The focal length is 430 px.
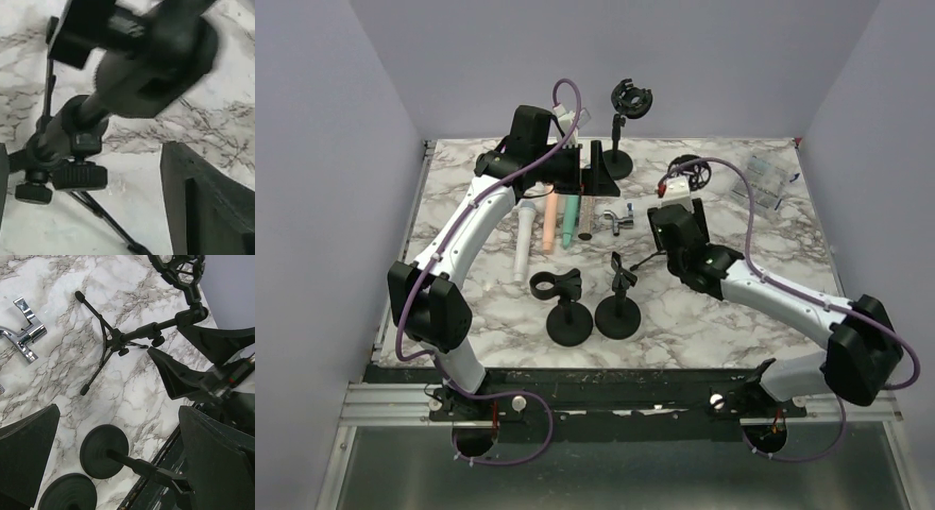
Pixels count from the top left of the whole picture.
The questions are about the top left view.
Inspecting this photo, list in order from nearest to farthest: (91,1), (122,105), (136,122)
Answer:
(91,1) < (122,105) < (136,122)

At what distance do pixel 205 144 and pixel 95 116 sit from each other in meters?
0.230

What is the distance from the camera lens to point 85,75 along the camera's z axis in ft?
1.113

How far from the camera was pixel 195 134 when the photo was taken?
365mm

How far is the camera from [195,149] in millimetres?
362

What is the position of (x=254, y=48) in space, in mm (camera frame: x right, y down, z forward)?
(120, -75, 408)

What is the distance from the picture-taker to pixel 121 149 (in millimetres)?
338

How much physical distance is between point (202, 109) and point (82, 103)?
22.8 centimetres

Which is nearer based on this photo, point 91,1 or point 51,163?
point 91,1

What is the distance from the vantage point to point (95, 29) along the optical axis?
11.4 centimetres

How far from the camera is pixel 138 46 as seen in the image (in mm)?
114

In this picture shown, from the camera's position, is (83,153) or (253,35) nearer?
(83,153)

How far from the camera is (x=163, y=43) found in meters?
0.110

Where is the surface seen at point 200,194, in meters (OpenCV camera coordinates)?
(0.016, 0.015, 0.098)

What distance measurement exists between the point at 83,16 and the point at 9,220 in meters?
0.219

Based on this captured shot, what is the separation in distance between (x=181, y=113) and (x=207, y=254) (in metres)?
0.275

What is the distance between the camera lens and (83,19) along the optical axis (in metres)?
0.113

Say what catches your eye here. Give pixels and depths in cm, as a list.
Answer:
- black tripod stand (132, 67): 11.9 cm
